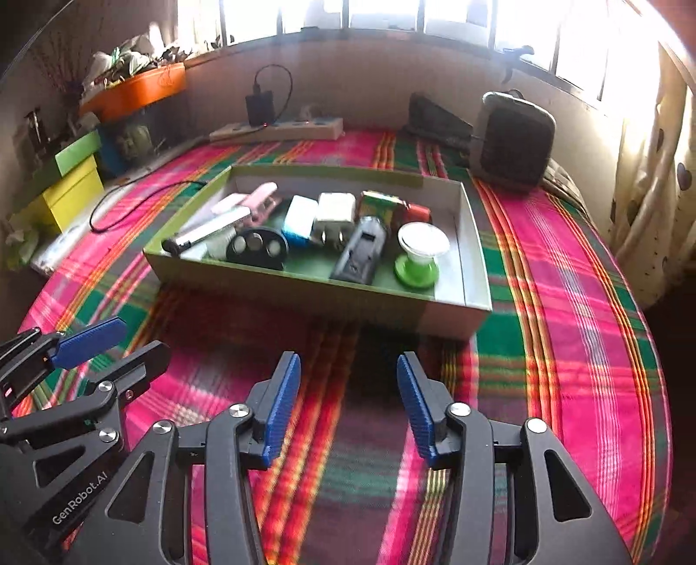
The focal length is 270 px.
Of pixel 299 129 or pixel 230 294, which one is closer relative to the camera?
pixel 230 294

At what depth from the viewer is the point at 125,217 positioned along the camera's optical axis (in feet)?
0.864

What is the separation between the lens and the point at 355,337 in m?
0.159

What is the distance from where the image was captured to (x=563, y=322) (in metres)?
0.162

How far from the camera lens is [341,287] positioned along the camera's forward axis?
5.49 inches

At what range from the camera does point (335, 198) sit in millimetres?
219

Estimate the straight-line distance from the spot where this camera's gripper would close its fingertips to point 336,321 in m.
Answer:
0.041

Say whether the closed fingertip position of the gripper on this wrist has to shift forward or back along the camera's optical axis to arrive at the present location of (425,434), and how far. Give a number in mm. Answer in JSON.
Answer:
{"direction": "back", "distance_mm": 58}

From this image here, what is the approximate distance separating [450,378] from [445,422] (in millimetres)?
74

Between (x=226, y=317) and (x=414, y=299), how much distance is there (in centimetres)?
12.0

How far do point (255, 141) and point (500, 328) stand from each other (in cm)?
47.8

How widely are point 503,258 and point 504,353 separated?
0.325ft

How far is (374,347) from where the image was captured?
0.154 metres

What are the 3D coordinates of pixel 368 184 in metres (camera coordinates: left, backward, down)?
(-0.021, -0.240, -0.102)

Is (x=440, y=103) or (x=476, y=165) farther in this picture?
(x=440, y=103)

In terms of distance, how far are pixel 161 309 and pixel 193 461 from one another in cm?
14.8

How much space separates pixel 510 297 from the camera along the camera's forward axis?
178mm

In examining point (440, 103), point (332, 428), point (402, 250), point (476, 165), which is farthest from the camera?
point (440, 103)

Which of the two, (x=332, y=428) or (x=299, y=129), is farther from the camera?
(x=299, y=129)

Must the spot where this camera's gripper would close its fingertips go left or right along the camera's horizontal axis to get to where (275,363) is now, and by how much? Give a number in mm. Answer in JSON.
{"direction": "left", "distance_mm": 42}

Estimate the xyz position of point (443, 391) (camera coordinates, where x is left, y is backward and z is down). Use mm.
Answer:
(-35, -88, 36)

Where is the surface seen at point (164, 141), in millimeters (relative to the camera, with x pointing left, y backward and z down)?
(421, -440, -348)

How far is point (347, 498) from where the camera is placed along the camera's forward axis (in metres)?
0.099

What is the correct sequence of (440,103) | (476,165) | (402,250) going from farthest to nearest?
1. (440,103)
2. (476,165)
3. (402,250)

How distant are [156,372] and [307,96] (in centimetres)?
54.2

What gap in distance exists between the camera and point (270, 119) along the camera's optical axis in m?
0.415

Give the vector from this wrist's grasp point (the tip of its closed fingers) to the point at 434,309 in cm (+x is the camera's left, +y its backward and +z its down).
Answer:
(-4.6, -0.8, -2.7)
